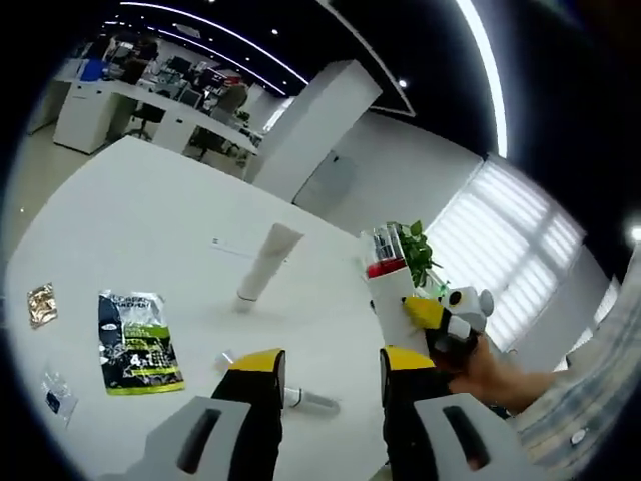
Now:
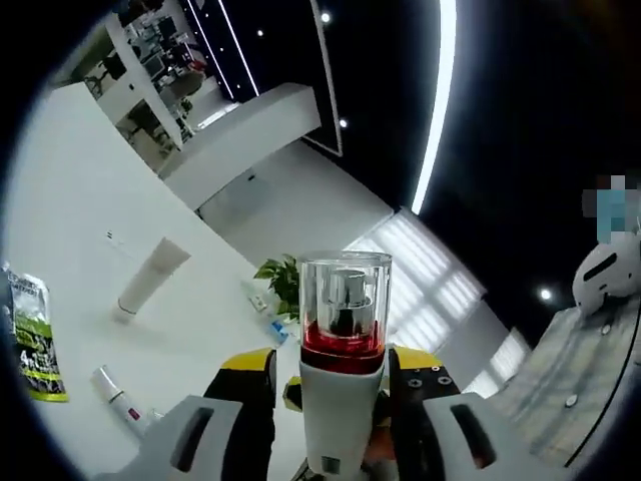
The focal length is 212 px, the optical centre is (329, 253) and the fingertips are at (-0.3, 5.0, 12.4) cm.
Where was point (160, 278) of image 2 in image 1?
[278, 260]
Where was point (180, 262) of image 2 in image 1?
[294, 242]
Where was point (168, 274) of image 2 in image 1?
[284, 256]
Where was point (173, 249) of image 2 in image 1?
[286, 231]
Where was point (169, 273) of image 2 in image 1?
[285, 255]
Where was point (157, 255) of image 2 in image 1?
[271, 242]
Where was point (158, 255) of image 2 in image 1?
[272, 241]
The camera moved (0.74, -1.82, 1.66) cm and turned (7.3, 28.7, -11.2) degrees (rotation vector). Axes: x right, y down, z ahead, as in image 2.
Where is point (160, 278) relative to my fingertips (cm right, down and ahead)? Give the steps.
Match in image 1: (278, 260)
Lens distortion: too large to triangulate
Depth ≈ 23.3 cm
Right of the camera ≈ -24.5 cm
Down from the camera ≈ 3.6 cm
From the fingertips = (right, down, depth) − fingertips = (-24.5, 3.6, 23.3) − (-0.3, 5.0, 12.4) = (-24.2, -1.4, 10.9) cm
Between the fingers? no
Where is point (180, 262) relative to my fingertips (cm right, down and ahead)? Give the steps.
Match in image 1: (294, 242)
Lens distortion: too large to triangulate
Depth ≈ 25.2 cm
Right of the camera ≈ -21.6 cm
Down from the camera ≈ 1.3 cm
From the fingertips = (right, down, depth) − fingertips = (-21.6, 1.3, 25.2) − (-0.3, 5.0, 12.4) = (-21.3, -3.7, 12.8) cm
Between the fingers? no
